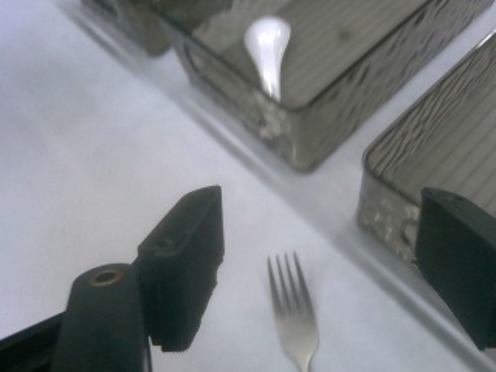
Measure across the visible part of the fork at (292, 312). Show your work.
Actual size ≈ 2.4 cm
Edges: (275, 316), (313, 308)
Apparent size = √((313 − 275)² + (316 − 308)²) = 39 px
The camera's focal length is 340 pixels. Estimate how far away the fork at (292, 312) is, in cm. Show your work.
Distance from the camera = focal length × actual size / apparent size = 340 × 2.4 / 39 = 20.9 cm
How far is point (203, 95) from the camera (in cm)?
29.5
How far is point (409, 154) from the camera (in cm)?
23.9
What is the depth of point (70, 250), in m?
0.243
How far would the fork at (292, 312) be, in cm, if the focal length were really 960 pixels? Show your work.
Distance from the camera = focal length × actual size / apparent size = 960 × 2.4 / 39 = 59.1 cm
